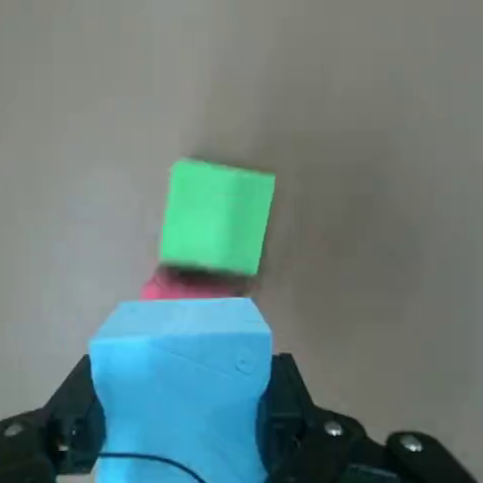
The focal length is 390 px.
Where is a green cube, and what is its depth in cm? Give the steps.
Pixel: (216, 213)
Edges: (209, 269), (224, 166)
Span in pixels = sqrt((224 - 209)^2 + (269 - 166)^2) = 104 px
Real span ≈ 6.3 cm
Distance from the camera = focal length * real span / span in pixels = 390 * 6.3 / 104 = 23.6 cm
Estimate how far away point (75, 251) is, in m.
0.289
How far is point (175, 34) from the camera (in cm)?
27.4
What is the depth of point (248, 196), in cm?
23.5
